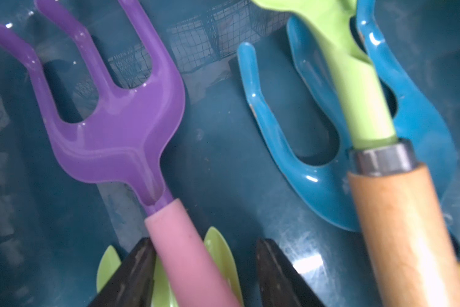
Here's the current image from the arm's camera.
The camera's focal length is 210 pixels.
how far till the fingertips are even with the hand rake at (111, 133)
2.5 centimetres

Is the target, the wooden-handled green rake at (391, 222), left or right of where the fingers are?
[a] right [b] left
[a] right

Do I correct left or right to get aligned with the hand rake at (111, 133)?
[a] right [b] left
[b] left

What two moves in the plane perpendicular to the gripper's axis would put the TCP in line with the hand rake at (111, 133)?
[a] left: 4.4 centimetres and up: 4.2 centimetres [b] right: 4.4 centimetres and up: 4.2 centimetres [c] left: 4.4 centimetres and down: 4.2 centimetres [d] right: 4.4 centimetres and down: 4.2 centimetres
[a] left: 4.4 centimetres and up: 4.2 centimetres

